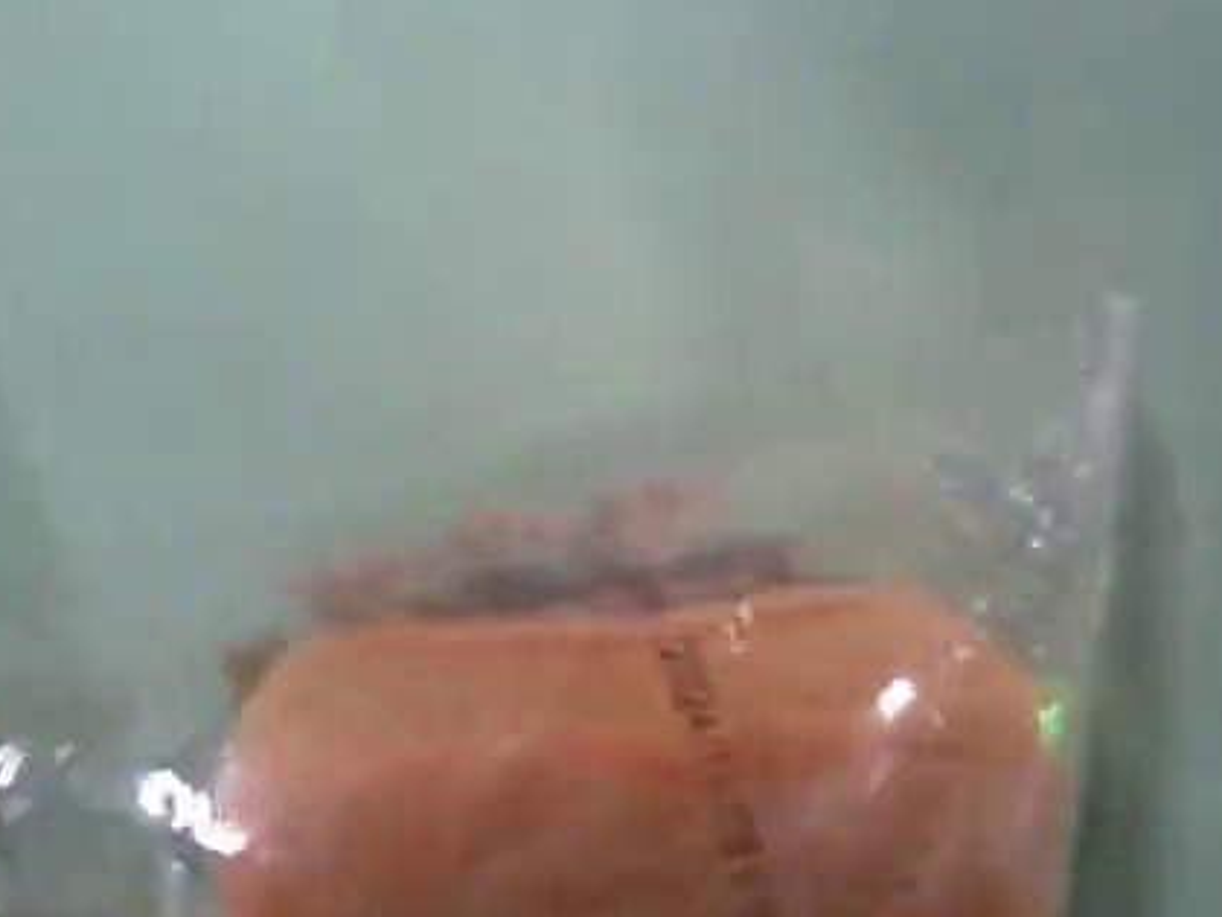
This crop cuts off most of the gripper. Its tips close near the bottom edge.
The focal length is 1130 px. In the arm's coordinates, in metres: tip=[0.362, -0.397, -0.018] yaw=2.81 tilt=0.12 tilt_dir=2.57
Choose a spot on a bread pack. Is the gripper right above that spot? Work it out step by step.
Bread pack: at (650, 880)
Where the gripper would land: (652, 883)
Offset right in the picture ≈ -0.002 m
Offset up in the picture ≈ 0.026 m
Picture right, in the arm's axes = (cos(yaw), sin(yaw)) = (cos(2.81), sin(2.81)) = (-0.946, 0.326)
Picture up, in the arm's axes = (-sin(yaw), cos(yaw)) = (-0.326, -0.946)
Move = offset right × picture right + offset up × picture up = -0.002 × (-0.946, 0.326) + 0.026 × (-0.326, -0.946) = (-0.007, -0.025) m
Target = tip + move = (0.362, -0.397) + (-0.007, -0.025) = (0.355, -0.422) m
Distance to move = √((-0.007)² + (-0.025)²) = 0.026 m
Lined up (within 0.02 m)? 0.026 ≥ 0.02, so no
